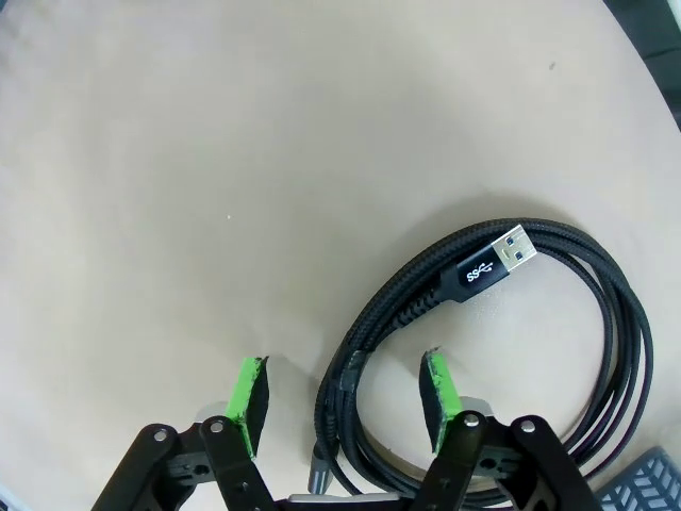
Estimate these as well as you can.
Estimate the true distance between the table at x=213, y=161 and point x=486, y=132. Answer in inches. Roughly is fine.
4 in
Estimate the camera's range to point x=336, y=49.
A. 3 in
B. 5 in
B
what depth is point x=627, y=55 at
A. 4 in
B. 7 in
A
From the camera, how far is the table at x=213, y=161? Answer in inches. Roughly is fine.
5 in
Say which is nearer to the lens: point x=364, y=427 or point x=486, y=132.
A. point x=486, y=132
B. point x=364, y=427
A
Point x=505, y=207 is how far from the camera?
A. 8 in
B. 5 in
B
